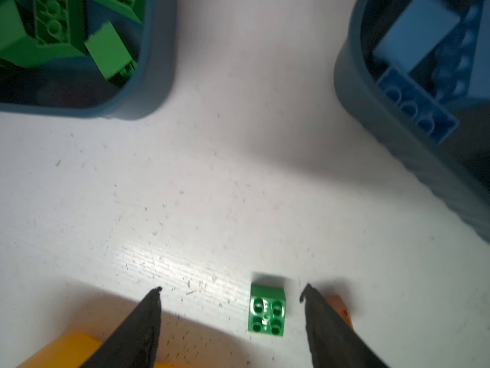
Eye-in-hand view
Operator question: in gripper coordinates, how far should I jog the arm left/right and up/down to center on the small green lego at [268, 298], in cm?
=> It's 3.2cm right and 7.9cm down.
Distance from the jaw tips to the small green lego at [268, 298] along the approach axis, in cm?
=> 5.6cm forward.
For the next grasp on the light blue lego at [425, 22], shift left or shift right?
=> Confirmed: right.
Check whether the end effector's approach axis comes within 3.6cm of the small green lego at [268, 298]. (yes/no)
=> no
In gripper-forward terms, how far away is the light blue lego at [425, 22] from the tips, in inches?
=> I'd say 4.3in.
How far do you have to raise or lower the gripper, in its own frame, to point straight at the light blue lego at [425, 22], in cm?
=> The gripper should go 11.4cm up.
